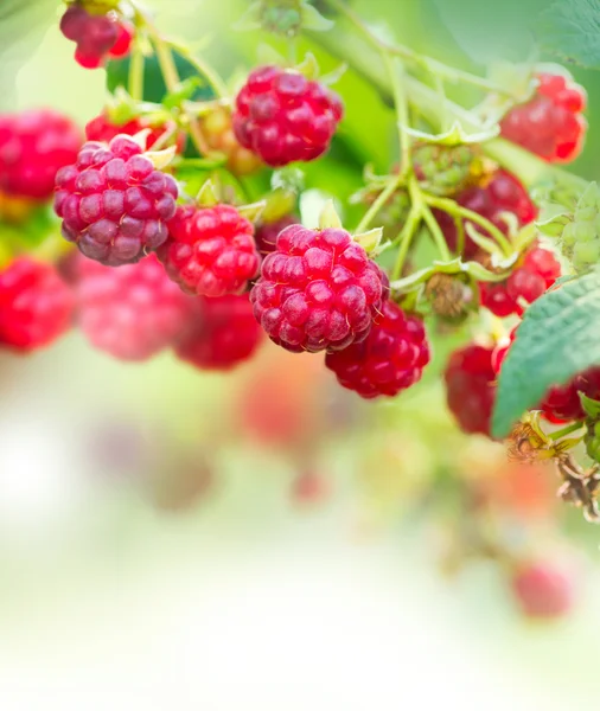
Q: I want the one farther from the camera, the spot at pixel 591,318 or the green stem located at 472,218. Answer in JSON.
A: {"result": "green stem located at 472,218"}
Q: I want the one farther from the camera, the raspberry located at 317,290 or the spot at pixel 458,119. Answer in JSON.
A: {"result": "spot at pixel 458,119"}
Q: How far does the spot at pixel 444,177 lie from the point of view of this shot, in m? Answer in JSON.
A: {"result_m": 0.232}
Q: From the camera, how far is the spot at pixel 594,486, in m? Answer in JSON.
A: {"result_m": 0.219}
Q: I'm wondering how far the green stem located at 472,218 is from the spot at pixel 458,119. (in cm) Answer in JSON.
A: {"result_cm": 2.4}
